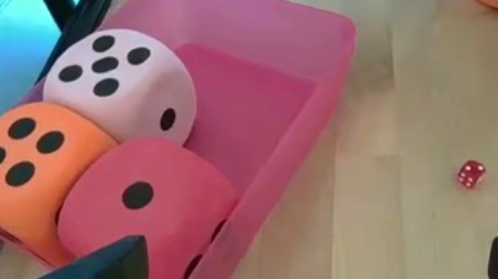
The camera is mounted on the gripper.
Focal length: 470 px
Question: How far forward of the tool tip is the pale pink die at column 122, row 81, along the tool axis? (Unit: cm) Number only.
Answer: 19.9

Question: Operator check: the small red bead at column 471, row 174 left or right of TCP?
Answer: right

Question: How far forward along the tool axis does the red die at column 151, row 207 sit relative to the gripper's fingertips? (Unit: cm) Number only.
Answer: 12.6

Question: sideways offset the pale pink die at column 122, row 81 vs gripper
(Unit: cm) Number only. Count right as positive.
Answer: -10.4

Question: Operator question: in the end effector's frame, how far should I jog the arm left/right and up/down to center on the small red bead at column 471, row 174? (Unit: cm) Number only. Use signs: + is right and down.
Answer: 12.9, 5.4

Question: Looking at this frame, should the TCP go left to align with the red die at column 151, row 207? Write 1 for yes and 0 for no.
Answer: 1

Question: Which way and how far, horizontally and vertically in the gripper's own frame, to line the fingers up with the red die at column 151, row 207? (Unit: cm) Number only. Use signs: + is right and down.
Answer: -7.2, 4.2

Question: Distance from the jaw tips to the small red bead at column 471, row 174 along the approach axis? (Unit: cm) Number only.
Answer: 21.0

